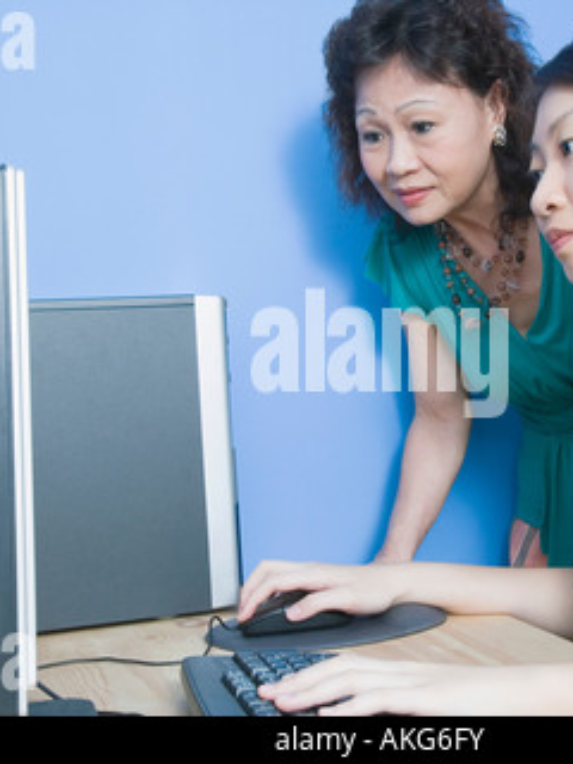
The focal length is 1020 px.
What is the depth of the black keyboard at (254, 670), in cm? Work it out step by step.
Opposite edges: (184, 659), (328, 659)
Real span: about 11.6 cm
Apparent span = 328 - 184 = 144 px
Distance = focal length * real span / apparent span = 1020 * 11.6 / 144 = 82.2 cm
